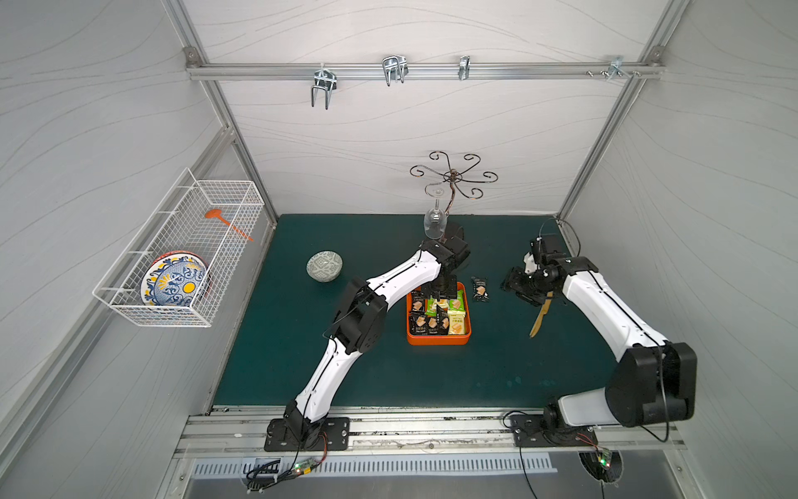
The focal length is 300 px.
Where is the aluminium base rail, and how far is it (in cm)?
(376, 433), 76.2 cm
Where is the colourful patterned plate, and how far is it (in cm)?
(189, 283), 63.7 cm
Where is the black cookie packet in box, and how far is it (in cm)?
(418, 322), 90.7 cm
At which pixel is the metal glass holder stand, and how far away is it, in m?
(448, 246), 0.789 m
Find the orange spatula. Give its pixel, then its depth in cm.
(215, 213), 79.2 cm
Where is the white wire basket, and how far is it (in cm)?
(191, 253), 61.2 cm
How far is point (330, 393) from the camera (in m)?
0.64
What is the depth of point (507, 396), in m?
0.83
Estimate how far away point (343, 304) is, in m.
0.60
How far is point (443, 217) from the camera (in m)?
0.91
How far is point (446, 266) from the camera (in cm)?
70.5
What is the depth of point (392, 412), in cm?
80.6
